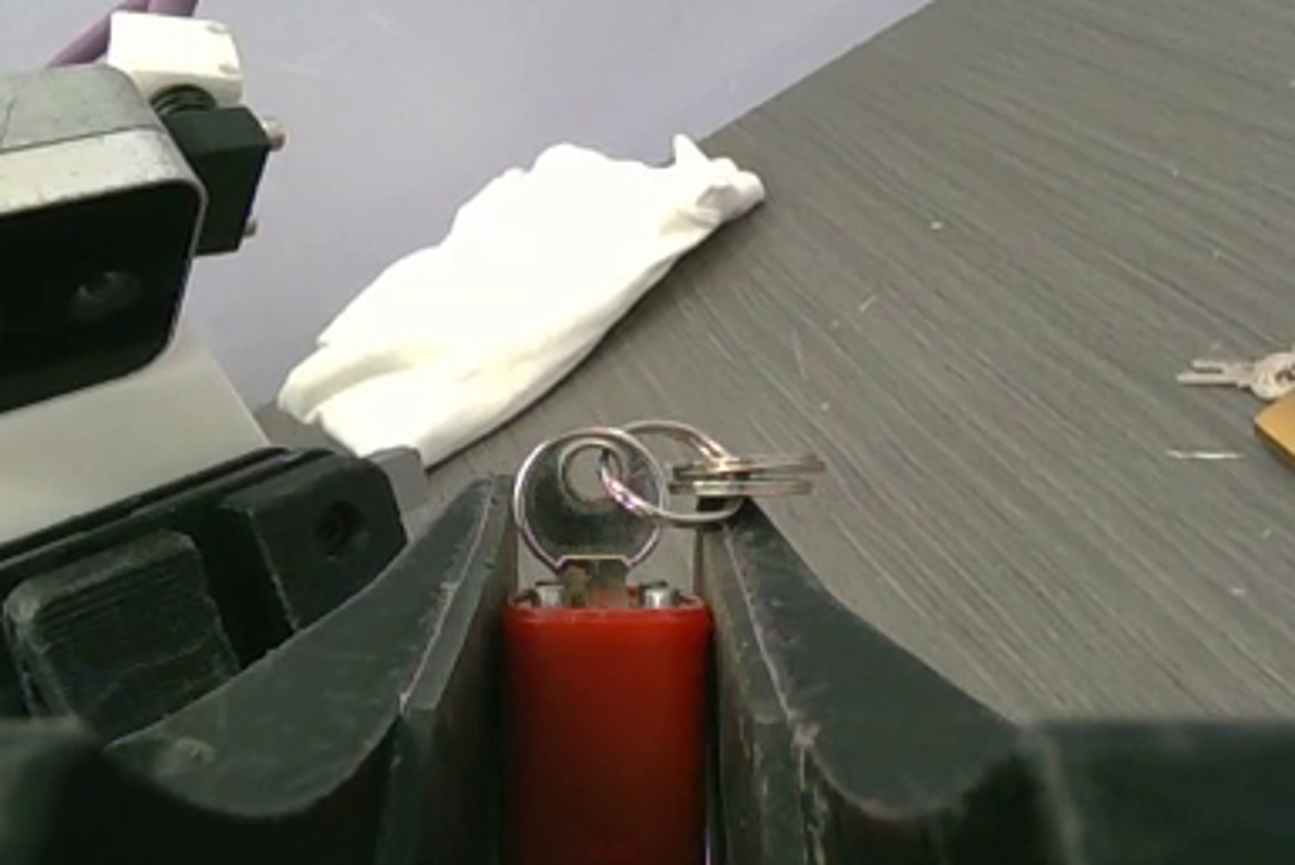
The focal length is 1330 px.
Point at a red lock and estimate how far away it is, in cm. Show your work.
Position in the image: (610, 678)
Edge pixels: (506, 782), (705, 785)
Span in the image = √((705 - 506)² + (785 - 782)²) = 199 px
True span ≈ 1.7 cm
Depth = focal length · true span / span in the image = 1330 · 1.7 / 199 = 11.4 cm
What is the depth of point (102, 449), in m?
0.188
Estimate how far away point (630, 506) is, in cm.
12.7
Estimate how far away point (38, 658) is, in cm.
15.5
